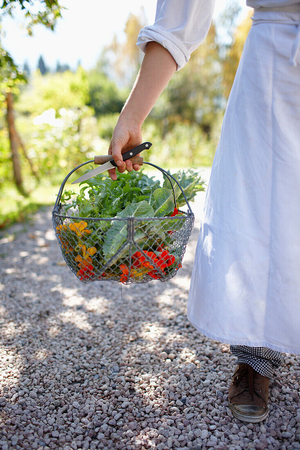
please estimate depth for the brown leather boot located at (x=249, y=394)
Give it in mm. 1083
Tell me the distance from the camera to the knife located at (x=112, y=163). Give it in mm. 984
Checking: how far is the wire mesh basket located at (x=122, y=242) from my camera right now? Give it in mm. 913
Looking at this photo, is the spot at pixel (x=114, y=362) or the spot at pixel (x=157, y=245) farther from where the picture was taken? spot at pixel (x=114, y=362)
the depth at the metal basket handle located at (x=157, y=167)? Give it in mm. 1049
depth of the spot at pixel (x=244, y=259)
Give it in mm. 929
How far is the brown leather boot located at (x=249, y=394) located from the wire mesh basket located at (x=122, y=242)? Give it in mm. 527
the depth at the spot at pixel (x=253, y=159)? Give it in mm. 918
